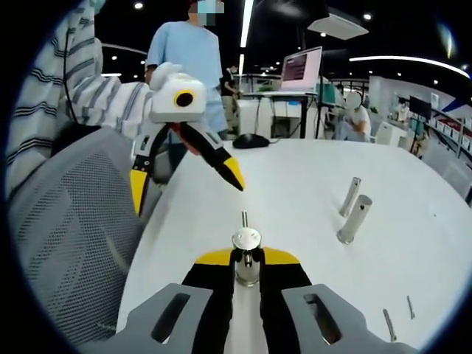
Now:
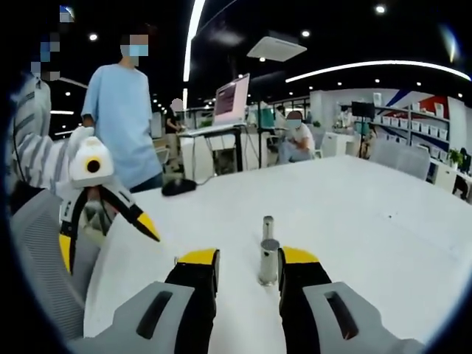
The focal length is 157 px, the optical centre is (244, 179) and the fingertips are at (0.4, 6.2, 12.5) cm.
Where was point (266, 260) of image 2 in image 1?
[358, 215]
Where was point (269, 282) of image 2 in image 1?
[346, 241]
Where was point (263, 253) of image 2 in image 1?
[356, 208]
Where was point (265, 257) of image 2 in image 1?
[359, 210]
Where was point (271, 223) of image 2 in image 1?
[359, 184]
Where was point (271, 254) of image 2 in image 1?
[366, 207]
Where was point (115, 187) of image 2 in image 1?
[202, 127]
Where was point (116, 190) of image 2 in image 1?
[203, 130]
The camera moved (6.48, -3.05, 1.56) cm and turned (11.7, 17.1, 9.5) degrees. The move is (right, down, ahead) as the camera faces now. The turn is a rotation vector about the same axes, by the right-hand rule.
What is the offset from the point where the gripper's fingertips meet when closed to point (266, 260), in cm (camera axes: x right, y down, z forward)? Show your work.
In image 1: (358, 215)
Lens distortion: too large to triangulate
Estimated depth ~ 13.9 cm
Right of the camera ~ 2.2 cm
Down from the camera ~ 8.0 cm
From the fingertips = (right, down, depth) - fingertips = (2.2, 8.0, 13.9) - (0.4, 6.2, 12.5) = (1.8, 1.8, 1.4) cm
Is that point where the fingertips would close? no
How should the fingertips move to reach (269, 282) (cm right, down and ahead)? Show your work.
In image 1: (346, 241)
Lens distortion: too large to triangulate
Estimated depth ~ 15.4 cm
Right of the camera ~ 3.0 cm
Down from the camera ~ 12.2 cm
From the fingertips = (right, down, depth) - fingertips = (3.0, 12.2, 15.4) - (0.4, 6.2, 12.5) = (2.6, 6.0, 2.9) cm
Is that point where the fingertips would close? no
